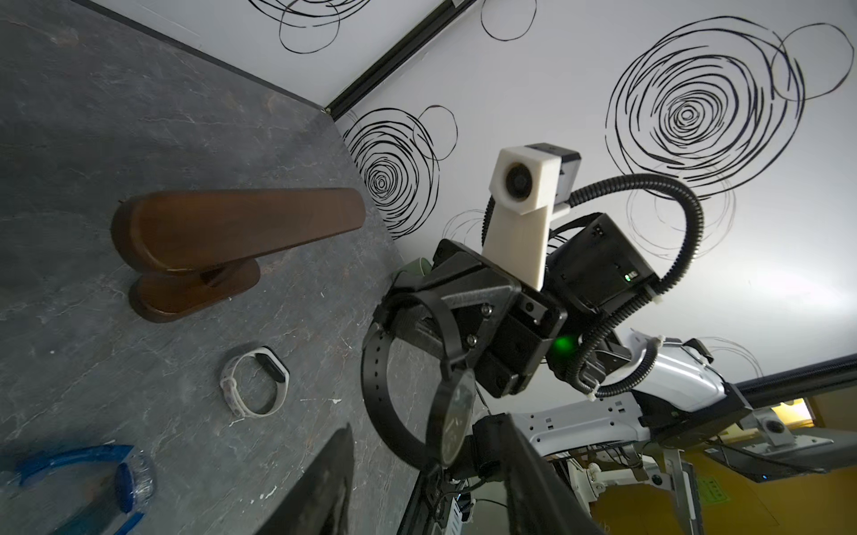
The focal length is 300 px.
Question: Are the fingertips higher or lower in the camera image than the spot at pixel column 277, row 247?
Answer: In the camera image, the fingertips appear lower than the spot at pixel column 277, row 247.

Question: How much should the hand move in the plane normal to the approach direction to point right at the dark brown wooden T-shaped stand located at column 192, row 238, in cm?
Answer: Move the gripper 13.6 cm to the left and 2.5 cm up.

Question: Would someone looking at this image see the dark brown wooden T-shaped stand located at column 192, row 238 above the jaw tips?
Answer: Yes.

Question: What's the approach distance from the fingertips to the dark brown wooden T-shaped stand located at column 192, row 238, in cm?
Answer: 10.1 cm or so.

